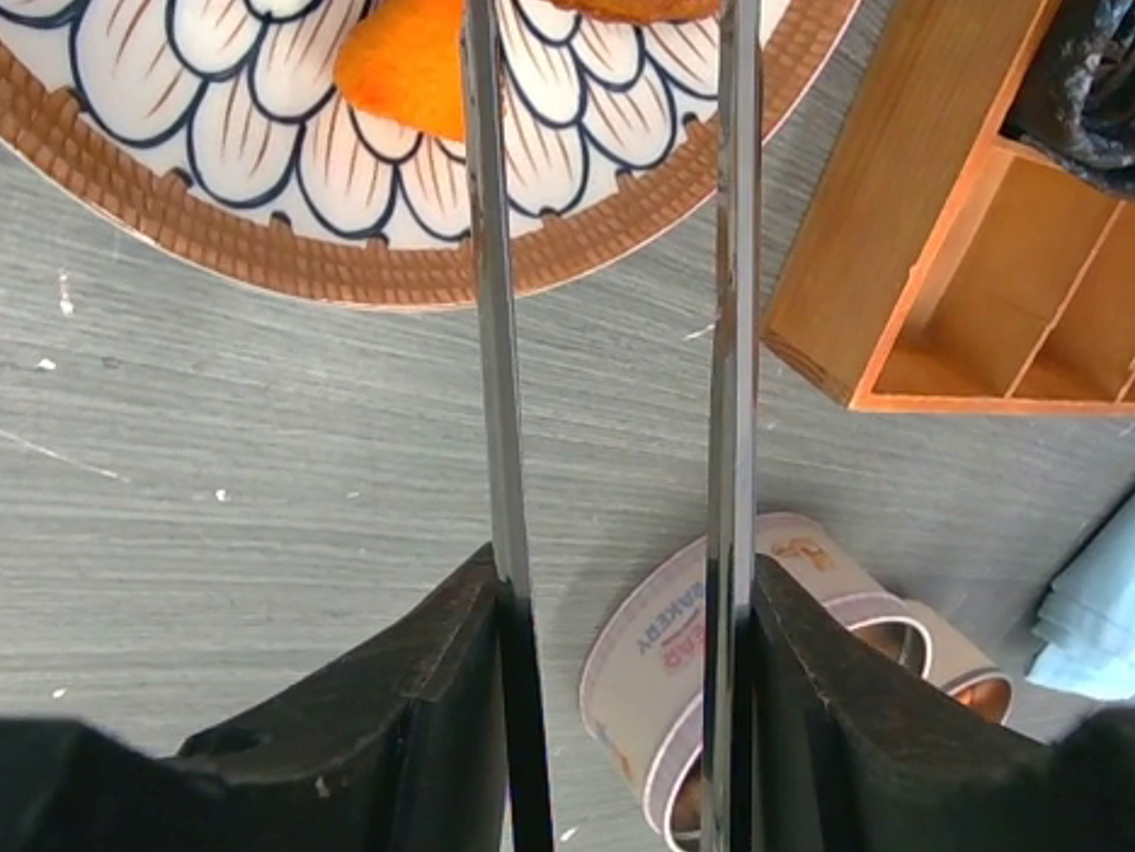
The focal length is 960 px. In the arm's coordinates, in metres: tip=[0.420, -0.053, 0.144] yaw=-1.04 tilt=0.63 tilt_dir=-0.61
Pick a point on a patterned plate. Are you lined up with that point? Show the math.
Patterned plate: pixel (141, 25)
Spot straight below the gripper: (400, 325)
Gap right in the image ≈ -0.034 m
Gap up in the image ≈ 0.063 m
Image right, in the arm's axes = (cos(yaw), sin(yaw)) = (cos(-1.04), sin(-1.04)) = (0.506, -0.862)
Image up, in the arm's axes = (-sin(yaw), cos(yaw)) = (0.862, 0.506)
Move = gap right × image right + gap up × image up = -0.034 × (0.506, -0.862) + 0.063 × (0.862, 0.506) = (0.037, 0.061) m
New position = tip + move = (0.420, -0.053) + (0.037, 0.061) = (0.457, 0.008) m
Distance to move = √(0.037² + 0.061²) = 0.071 m
Lined up (within 0.02 m)? 0.071 ≥ 0.02, so no
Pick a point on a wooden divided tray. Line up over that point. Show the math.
Wooden divided tray: pixel (961, 280)
Spot straight below the gripper: (400, 325)
Gap right in the image ≈ 0.227 m
Gap up in the image ≈ -0.057 m (measured parallel to the ground, though from here the point appears above the landing spot)
Image right, in the arm's axes = (cos(yaw), sin(yaw)) = (cos(-1.04), sin(-1.04)) = (0.506, -0.862)
Image up, in the arm's axes = (-sin(yaw), cos(yaw)) = (0.862, 0.506)
Move = gap right × image right + gap up × image up = 0.227 × (0.506, -0.862) + (-0.057) × (0.862, 0.506) = (0.066, -0.225) m
New position = tip + move = (0.420, -0.053) + (0.066, -0.225) = (0.486, -0.278) m
Distance to move = √(0.066² + (-0.225)²) = 0.234 m
Lined up before moving (within 0.02 m)? 0.234 ≥ 0.02, so no
